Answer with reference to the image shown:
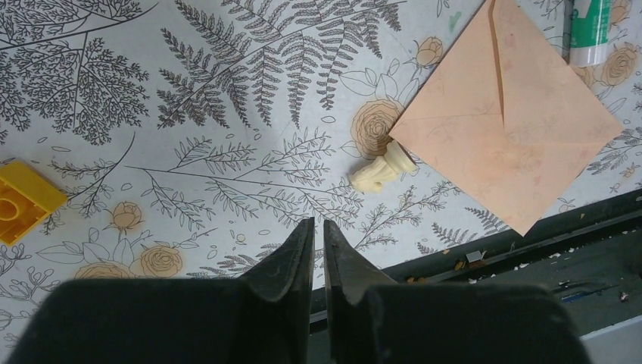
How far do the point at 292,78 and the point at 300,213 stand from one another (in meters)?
0.09

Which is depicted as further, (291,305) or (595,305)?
(595,305)

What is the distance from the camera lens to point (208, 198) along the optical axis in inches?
8.39

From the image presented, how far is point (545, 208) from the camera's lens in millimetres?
270

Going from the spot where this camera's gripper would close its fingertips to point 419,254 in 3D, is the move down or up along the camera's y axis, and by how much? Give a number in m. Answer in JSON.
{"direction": "down", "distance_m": 0.037}

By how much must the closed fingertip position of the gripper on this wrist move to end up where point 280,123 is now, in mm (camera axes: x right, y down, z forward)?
(-24, -57, 56)

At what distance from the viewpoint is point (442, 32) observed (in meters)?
0.20

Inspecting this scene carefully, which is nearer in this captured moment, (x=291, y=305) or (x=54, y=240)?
(x=291, y=305)

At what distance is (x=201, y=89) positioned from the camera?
189 mm

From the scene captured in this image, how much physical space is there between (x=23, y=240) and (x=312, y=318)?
206 millimetres

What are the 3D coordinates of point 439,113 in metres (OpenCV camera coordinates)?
(0.079, -0.049, 0.220)

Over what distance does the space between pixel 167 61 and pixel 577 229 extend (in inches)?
14.22

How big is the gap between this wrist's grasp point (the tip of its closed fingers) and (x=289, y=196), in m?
0.08

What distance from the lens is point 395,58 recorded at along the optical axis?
20.4 cm

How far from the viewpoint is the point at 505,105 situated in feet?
0.74

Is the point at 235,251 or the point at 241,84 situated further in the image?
the point at 235,251

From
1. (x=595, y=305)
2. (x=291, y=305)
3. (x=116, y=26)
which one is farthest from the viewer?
(x=595, y=305)

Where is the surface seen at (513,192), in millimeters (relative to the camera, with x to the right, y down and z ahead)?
(152, 6, 257)

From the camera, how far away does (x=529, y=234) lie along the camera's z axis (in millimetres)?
287

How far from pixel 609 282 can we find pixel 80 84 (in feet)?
1.54

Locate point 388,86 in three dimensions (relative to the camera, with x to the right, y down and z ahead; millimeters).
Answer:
(43, -63, 210)

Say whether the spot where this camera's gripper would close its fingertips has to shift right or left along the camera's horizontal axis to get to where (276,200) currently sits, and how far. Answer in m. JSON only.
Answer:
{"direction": "left", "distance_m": 0.029}

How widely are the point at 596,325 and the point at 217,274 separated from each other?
0.39m

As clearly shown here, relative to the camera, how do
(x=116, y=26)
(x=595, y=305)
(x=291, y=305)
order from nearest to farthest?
(x=291, y=305) → (x=116, y=26) → (x=595, y=305)

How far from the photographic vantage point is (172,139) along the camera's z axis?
19.6 cm

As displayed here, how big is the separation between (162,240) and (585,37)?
0.31 m

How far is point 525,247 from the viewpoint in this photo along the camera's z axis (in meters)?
0.29
